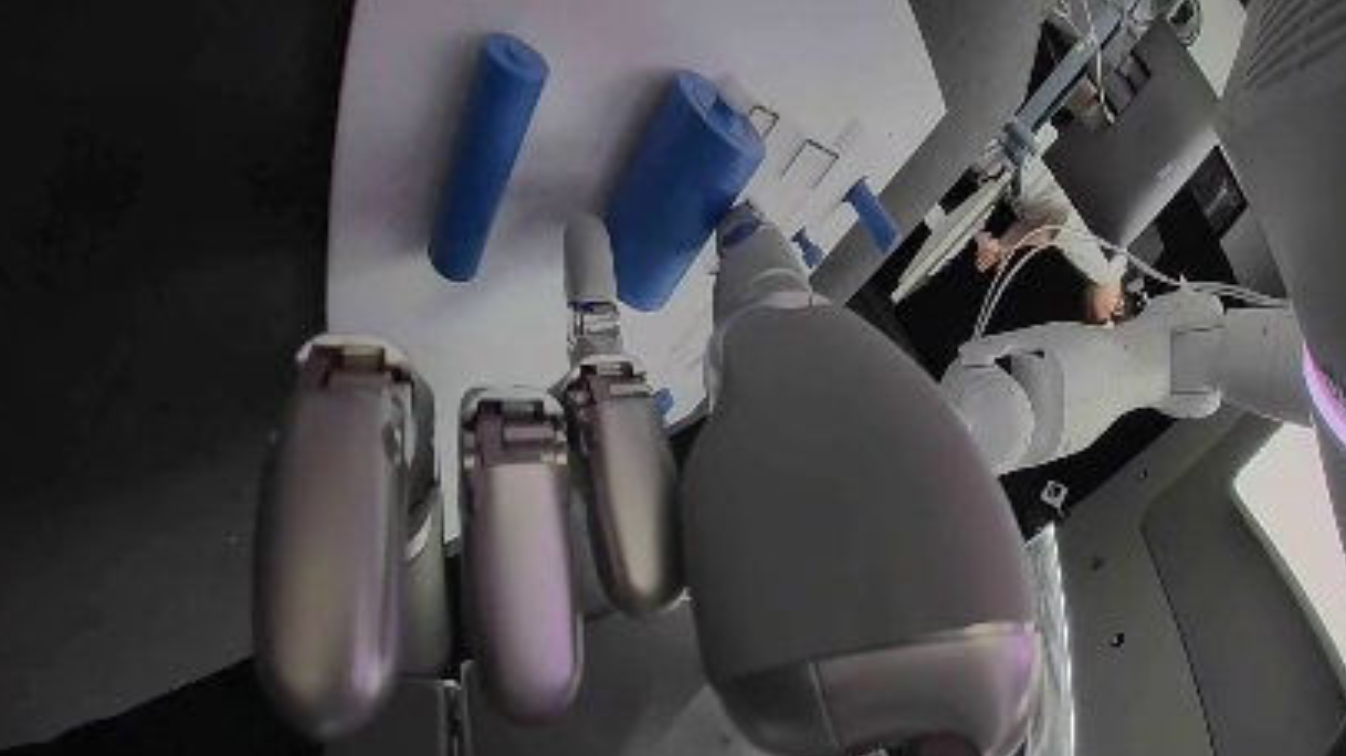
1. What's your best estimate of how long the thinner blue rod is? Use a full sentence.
A ruler laid along the thinner blue rod would read about 4.9 cm.
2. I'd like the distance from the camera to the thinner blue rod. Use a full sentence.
The camera depth at the thinner blue rod is 8.3 cm.
